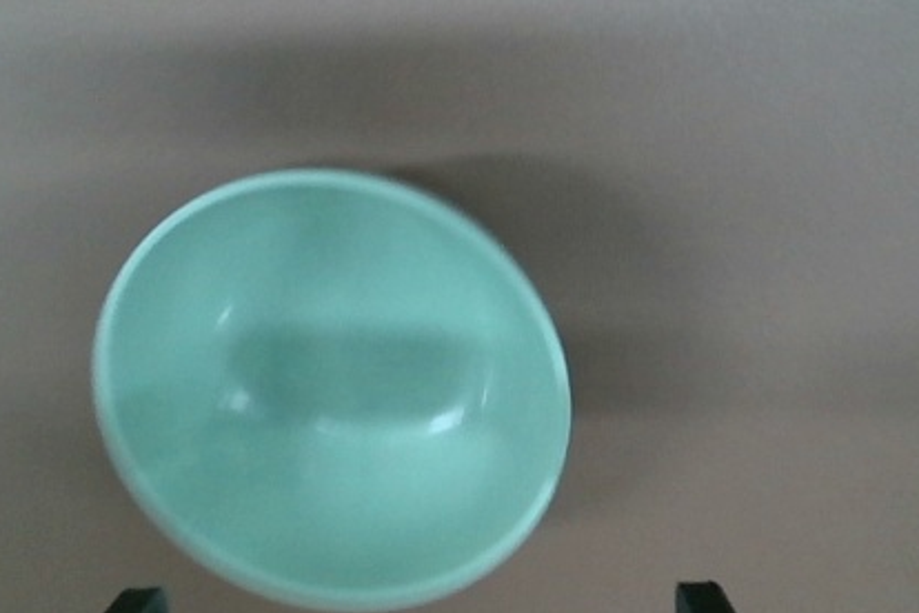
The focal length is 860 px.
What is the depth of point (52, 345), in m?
0.302
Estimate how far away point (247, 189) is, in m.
0.239
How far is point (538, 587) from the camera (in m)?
0.318
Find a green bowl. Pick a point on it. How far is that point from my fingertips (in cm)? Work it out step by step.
Where the fingertips would meet: at (426, 596), depth ≈ 16.4 cm
Green bowl: at (331, 392), depth ≈ 29.2 cm
Ahead = object depth − fingertip depth = 29.2 − 16.4 = 12.8 cm
Right of the fingertips ≈ -4.0 cm
Down from the fingertips ≈ -2.3 cm
Total distance = √(ahead² + right² + down²) = √(12.8² + (-4.0)² + (-2.3)²) = 13.6 cm
